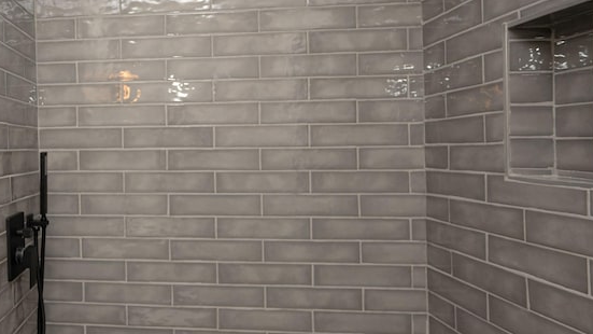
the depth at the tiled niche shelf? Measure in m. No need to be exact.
Approximately 1.4 meters.

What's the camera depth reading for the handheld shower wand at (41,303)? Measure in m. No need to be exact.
Approximately 1.8 meters.

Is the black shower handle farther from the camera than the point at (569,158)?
Yes.

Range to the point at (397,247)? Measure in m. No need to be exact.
Approximately 1.9 meters.

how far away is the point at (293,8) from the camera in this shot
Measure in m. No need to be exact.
Approximately 1.9 meters.

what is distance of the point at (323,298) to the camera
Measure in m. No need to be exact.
Approximately 1.9 meters.

